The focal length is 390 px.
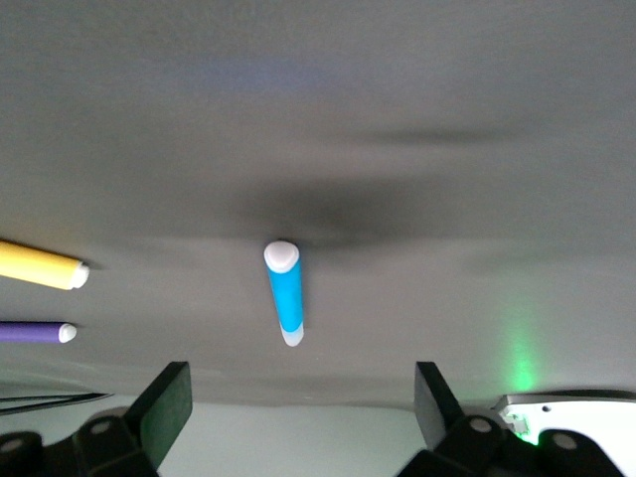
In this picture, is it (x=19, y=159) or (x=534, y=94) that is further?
(x=19, y=159)

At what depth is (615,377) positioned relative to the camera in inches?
14.64

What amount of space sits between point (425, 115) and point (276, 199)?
62 mm

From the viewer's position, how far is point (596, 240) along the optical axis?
0.160 meters

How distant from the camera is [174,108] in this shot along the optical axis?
109mm

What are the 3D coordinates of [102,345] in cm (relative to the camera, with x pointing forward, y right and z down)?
(34.8, -19.9, 9.6)

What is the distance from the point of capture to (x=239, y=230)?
164 millimetres

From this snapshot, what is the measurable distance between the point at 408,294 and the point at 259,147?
133 millimetres

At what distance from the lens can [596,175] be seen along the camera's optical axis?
12.6 centimetres

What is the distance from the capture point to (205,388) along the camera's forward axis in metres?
0.516

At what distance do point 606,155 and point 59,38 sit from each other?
15.5cm

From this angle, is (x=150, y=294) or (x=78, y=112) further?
(x=150, y=294)

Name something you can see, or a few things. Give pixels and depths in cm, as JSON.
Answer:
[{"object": "blue marker", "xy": [285, 299], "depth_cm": 19.6}]

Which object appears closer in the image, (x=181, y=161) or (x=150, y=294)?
(x=181, y=161)

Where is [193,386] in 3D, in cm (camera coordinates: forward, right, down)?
(51.3, -17.1, 19.6)

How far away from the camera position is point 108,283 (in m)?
0.222

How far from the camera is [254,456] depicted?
610 mm

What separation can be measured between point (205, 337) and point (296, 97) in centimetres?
25.1
